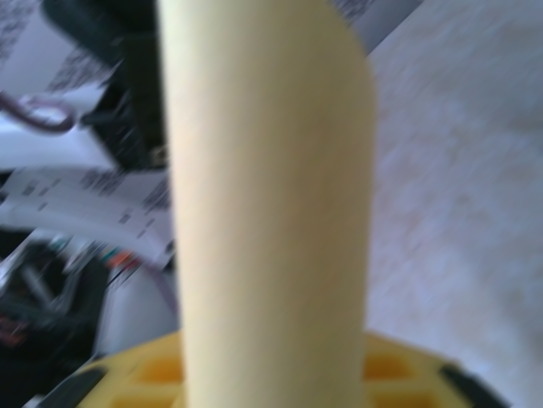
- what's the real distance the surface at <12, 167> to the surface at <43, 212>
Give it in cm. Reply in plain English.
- Looks like 8.0 centimetres.
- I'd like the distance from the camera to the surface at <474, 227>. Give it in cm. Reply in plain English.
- Roughly 32.4 centimetres from the viewpoint.
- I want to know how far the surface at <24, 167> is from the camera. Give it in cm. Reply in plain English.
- The depth is 29.8 centimetres.
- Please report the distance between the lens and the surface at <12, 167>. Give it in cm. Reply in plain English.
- The depth is 29.9 centimetres.
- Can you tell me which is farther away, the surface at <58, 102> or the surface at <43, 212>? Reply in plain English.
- It would be the surface at <43, 212>.
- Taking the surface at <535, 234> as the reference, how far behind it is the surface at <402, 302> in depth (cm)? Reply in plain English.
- The surface at <402, 302> is 5.5 centimetres farther back.
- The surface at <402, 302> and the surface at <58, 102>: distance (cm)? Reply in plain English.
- About 36.8 centimetres, straight-line.
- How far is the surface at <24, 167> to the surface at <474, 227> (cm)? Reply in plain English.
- 42.7 centimetres or so.
